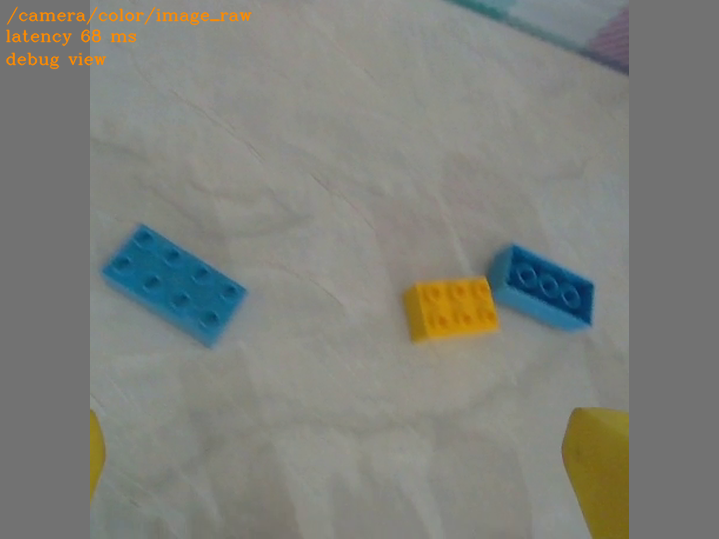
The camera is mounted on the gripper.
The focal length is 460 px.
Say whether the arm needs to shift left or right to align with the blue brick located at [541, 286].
right
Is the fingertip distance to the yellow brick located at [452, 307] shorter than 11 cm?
no
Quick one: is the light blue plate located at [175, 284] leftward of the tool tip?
yes
